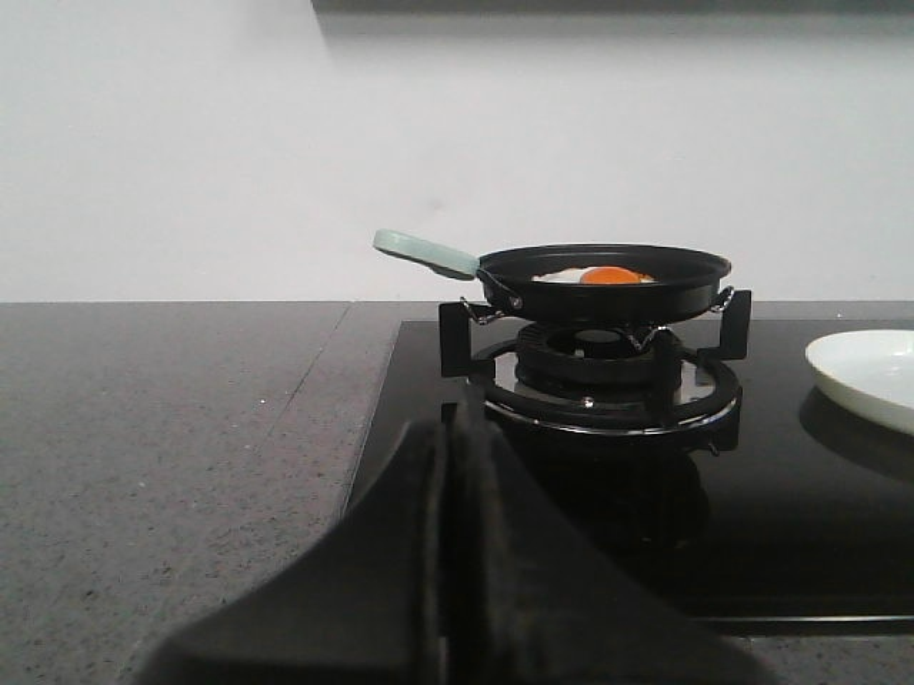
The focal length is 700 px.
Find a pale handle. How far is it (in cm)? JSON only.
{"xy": [426, 253], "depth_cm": 38.0}
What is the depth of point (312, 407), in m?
0.454
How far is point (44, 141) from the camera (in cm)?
69.2
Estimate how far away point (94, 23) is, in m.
0.661
